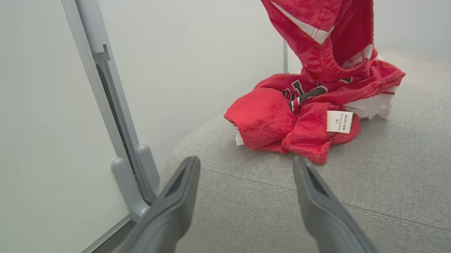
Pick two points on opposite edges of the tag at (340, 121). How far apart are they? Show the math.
Real size ≈ 2.8 cm
Opposite edges: (326, 121), (351, 122)
Size in the image = √((351 − 326)² + (122 − 121)²) = 25 px
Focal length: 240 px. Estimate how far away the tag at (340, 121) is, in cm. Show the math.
Depth = focal length × real size ÷ size in the image = 240 × 2.8 ÷ 25 = 26.9 cm
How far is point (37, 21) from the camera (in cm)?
41.4
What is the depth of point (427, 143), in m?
0.298
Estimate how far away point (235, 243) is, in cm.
32.8
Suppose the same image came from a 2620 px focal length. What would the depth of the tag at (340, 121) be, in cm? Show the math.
Depth = focal length × real size ÷ size in the image = 2620 × 2.8 ÷ 25 = 293.4 cm
